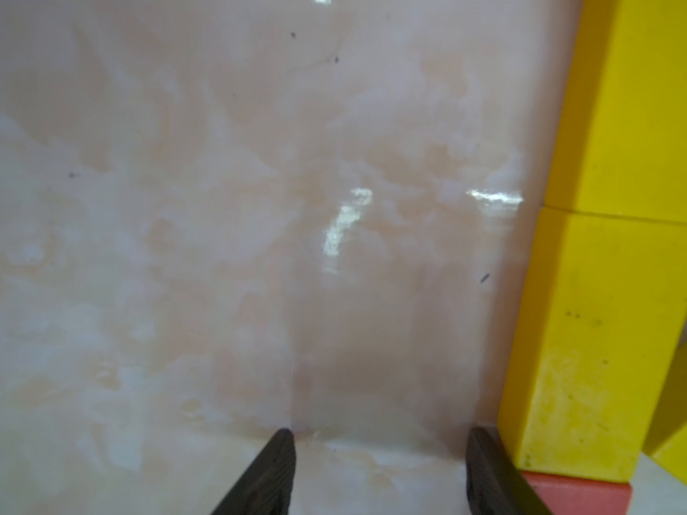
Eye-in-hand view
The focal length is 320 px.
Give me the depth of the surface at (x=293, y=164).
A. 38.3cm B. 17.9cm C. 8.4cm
C
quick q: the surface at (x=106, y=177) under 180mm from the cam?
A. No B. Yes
B
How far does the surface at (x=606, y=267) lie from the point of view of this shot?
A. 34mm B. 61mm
B
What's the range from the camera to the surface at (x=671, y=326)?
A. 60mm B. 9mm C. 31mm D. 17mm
A
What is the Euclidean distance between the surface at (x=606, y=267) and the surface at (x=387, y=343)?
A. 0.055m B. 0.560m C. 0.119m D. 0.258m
A
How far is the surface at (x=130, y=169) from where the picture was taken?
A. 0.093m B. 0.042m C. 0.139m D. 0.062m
A
